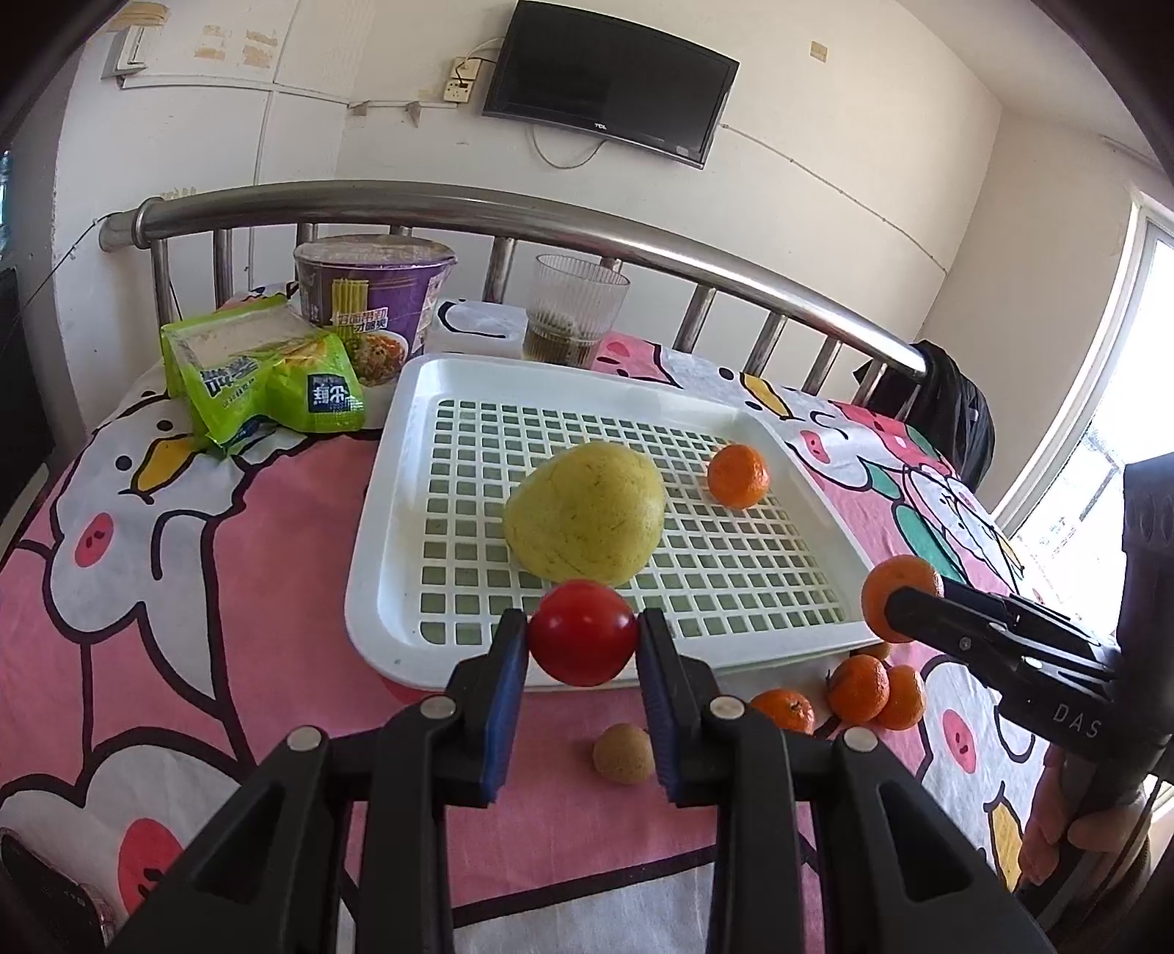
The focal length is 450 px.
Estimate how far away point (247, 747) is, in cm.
12.2
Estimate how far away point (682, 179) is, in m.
1.249
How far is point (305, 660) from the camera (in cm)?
15.9
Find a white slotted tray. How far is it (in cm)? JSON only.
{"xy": [382, 544], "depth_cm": 17.8}
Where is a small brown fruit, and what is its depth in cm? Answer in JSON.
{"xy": [622, 753], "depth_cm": 15.6}
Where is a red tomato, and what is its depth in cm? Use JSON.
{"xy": [582, 633], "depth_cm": 11.2}
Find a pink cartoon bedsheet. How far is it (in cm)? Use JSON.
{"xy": [221, 558], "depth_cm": 17.3}
